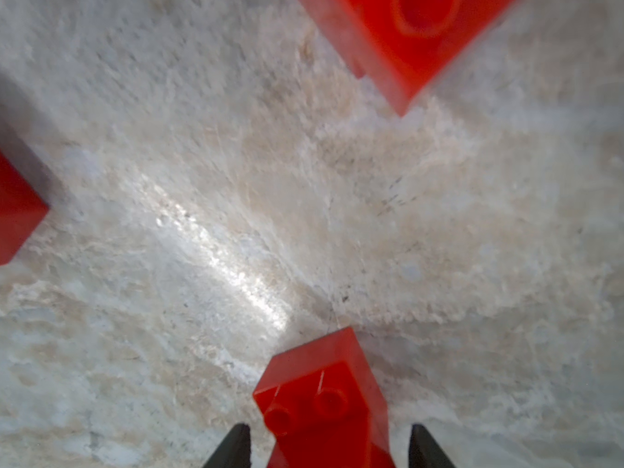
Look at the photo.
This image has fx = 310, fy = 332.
(1) lateral offset of the longer red block at (397, 33) from the gripper fingers? Answer in cm. Count right as positive.
Solution: +0.9
(2) Teleop check: in the wrist view, should I jog up or down to line up with the longer red block at (397, 33), and how far? Answer in cm. Positive means up.
Solution: +9.6
